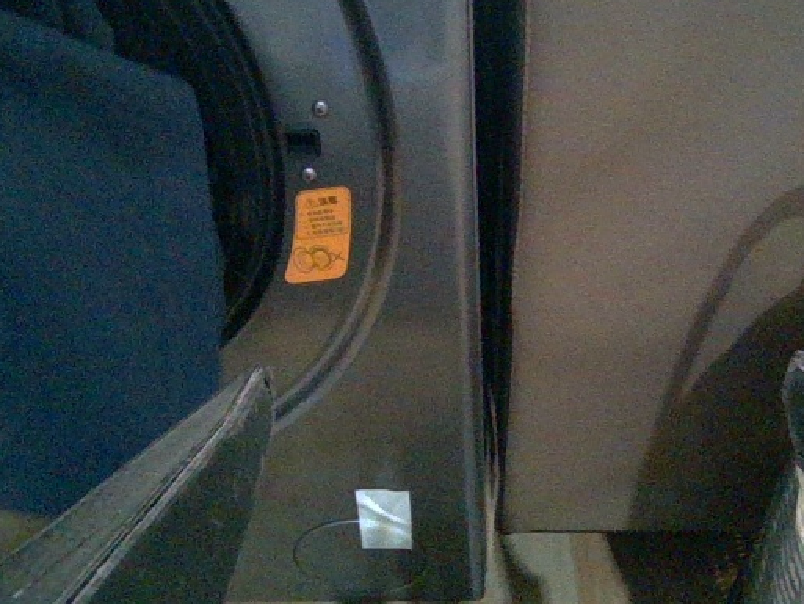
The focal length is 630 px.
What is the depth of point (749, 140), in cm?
34.0
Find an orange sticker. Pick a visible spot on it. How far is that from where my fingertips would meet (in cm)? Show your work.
Where the fingertips would meet: pixel (512, 375), depth ≈ 10.0 cm
Orange sticker: pixel (322, 247), depth ≈ 35.9 cm
Ahead = object depth - fingertip depth = 35.9 - 10.0 = 25.9 cm
Right of the fingertips ≈ -8.9 cm
Down from the fingertips ≈ -1.6 cm
Straight-line distance = sqrt(ahead^2 + right^2 + down^2) = sqrt(25.9^2 + (-8.9)^2 + (-1.6)^2) = 27.4 cm
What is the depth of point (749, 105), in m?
0.330
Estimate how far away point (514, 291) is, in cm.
40.5
